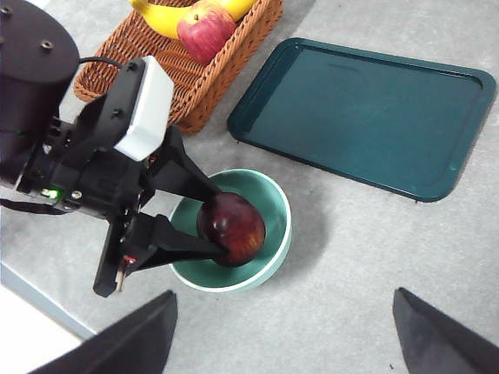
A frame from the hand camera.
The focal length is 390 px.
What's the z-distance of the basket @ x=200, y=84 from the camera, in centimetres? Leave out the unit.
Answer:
43.7
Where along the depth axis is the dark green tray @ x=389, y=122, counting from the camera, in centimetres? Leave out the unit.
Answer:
41.9
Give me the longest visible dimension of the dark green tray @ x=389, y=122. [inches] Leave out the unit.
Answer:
10.5
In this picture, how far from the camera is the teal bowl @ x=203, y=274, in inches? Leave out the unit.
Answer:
14.4
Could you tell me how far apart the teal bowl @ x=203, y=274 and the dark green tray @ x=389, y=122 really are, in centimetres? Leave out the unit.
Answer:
24.7
